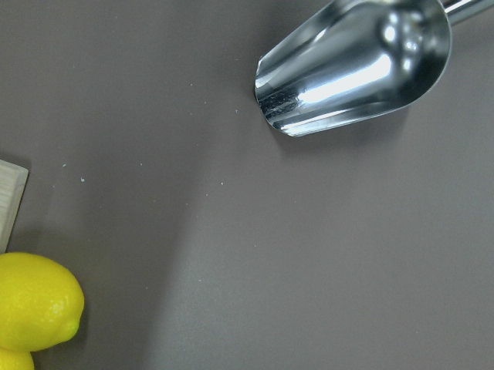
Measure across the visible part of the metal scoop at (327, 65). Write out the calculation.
Physical size ≈ 15.2 cm
Opposite edges: (255, 83), (452, 34)
Size in pixels = sqrt((452 - 255)^2 + (83 - 34)^2) = 203 px
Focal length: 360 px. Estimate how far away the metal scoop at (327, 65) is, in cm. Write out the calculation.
Depth = focal length * physical size / size in pixels = 360 * 15.2 / 203 = 27.0 cm
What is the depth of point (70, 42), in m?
0.30
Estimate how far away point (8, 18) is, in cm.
29.8
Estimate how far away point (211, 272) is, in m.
0.31
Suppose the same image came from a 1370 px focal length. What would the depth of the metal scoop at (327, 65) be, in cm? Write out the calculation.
Depth = focal length * physical size / size in pixels = 1370 * 15.2 / 203 = 102.6 cm
